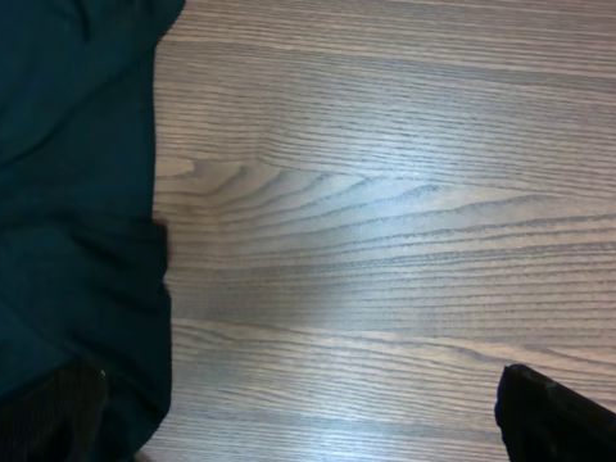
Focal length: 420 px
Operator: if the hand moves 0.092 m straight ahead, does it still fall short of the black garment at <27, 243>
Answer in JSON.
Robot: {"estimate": true}
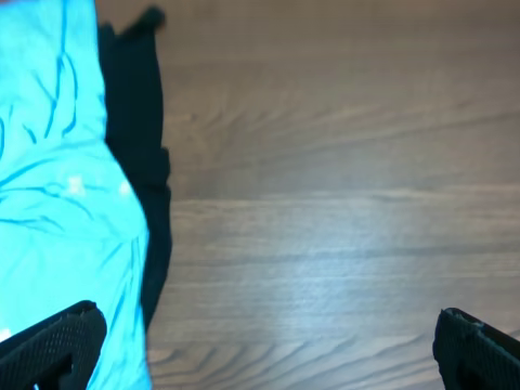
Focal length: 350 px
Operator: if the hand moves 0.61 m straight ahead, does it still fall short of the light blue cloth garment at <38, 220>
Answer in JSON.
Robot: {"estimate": false}
